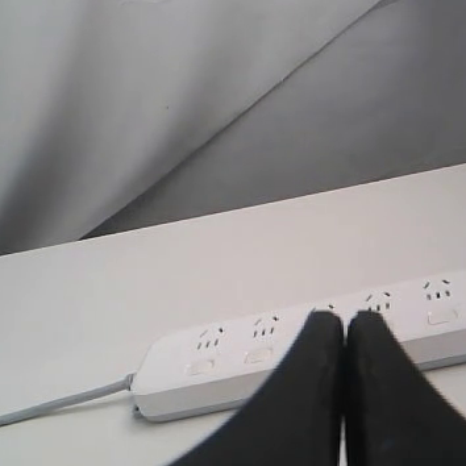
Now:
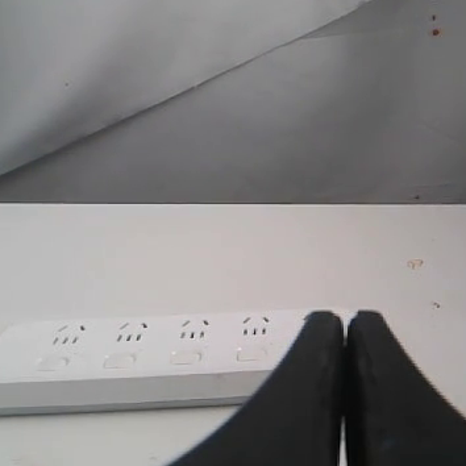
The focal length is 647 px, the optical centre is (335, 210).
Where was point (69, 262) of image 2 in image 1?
[199, 271]
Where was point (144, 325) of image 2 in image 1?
[275, 318]
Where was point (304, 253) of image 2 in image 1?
[415, 222]
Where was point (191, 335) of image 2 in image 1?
hidden
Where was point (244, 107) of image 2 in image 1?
[331, 90]
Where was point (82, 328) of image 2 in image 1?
[220, 330]
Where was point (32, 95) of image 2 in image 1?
[139, 124]
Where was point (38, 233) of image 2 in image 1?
[168, 250]
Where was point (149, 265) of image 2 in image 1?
[270, 261]
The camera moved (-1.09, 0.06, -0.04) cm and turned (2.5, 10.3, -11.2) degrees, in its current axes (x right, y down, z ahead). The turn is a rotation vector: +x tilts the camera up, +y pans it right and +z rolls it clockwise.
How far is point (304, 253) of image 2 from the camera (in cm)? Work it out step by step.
Same point in image 1: (415, 222)
Lens distortion: small
With the camera's turn undone = (415, 222) rotated by (-2.5, -10.3, 11.2) degrees = (292, 254)
Parallax in x = 292 − 304 = -12 px
Pixels from centre = 292 − 335 = -43 px
Depth = (focal length × move right − pixels from centre × move ahead) ÷ parallax = (647 × (-1.09) − (-43) × (-0.04)) ÷ (-12) = (-705.23 − 1.72) ÷ (-12) = -706.95 ÷ (-12) = 58.9 cm
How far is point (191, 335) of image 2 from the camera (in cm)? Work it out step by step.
Same point in image 1: hidden, so can't triangulate
Depth ≈ 43.1 cm
